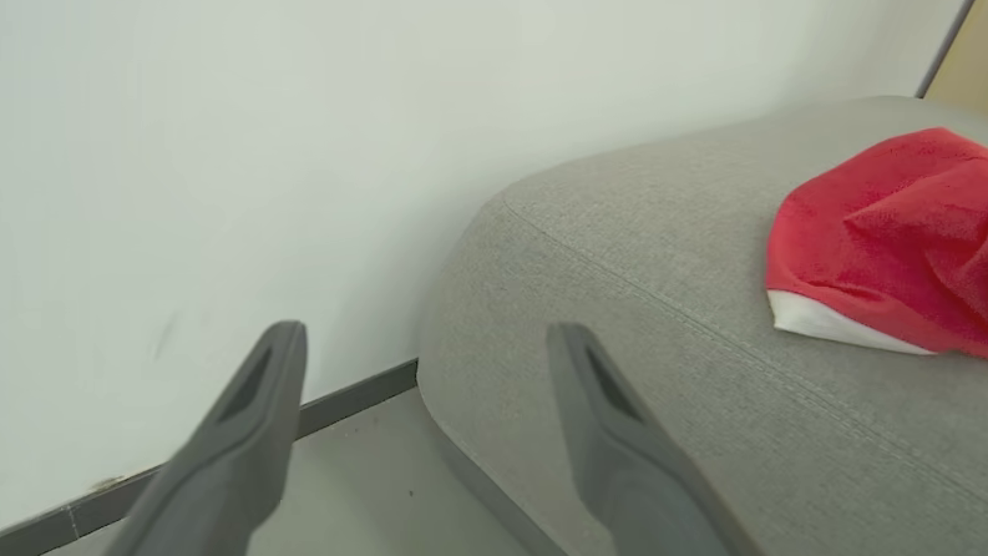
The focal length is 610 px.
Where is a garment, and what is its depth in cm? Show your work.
Location: (952, 246)
Edges: (957, 351), (985, 148)
Apparent size = sqrt((985 - 957)^2 + (351 - 148)^2) = 205 px
True size: about 10.5 cm
Distance = focal length * true size / apparent size = 610 * 10.5 / 205 = 31.2 cm
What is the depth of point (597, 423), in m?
0.083
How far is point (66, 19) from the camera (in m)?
0.343
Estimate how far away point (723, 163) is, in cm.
51.8
